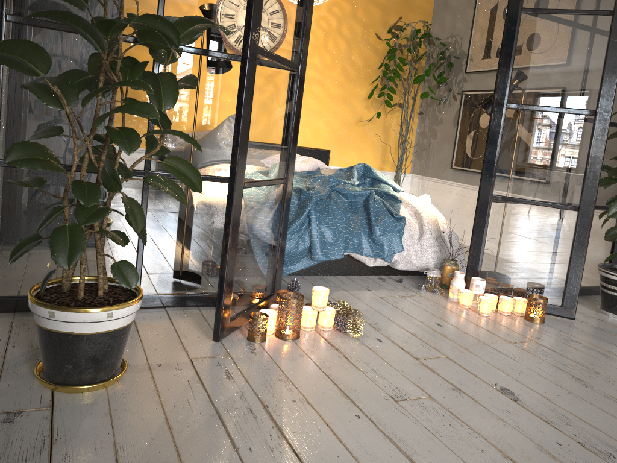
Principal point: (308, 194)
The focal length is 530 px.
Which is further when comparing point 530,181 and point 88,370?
point 530,181

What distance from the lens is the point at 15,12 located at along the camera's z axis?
6.97ft

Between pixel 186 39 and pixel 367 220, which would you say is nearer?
pixel 186 39

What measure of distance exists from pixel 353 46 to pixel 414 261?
297cm

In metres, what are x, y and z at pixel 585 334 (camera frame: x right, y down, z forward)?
(1.52, 0.76, 2.91)

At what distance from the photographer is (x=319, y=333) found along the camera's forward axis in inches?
97.0

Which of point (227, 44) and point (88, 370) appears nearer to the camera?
point (88, 370)

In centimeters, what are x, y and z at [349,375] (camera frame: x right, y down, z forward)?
(16, 70, 206)

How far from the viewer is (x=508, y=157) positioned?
3.21 meters

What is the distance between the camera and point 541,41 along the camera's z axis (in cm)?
310

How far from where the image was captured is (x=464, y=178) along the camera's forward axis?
543cm

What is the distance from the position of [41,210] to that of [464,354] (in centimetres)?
196

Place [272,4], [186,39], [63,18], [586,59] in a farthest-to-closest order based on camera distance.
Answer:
[586,59] → [272,4] → [186,39] → [63,18]

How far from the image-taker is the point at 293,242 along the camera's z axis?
320 centimetres

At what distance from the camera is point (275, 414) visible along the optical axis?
1.71 metres

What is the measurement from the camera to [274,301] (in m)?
2.73

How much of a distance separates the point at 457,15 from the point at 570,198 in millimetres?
3224

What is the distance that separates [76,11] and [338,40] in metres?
3.73

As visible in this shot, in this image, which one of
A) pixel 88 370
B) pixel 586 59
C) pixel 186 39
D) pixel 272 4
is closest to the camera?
pixel 88 370

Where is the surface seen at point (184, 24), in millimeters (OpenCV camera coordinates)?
(-450, -616, 1926)

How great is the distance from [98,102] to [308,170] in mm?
2930

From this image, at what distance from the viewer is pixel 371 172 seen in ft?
13.1

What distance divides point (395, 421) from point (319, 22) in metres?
4.52
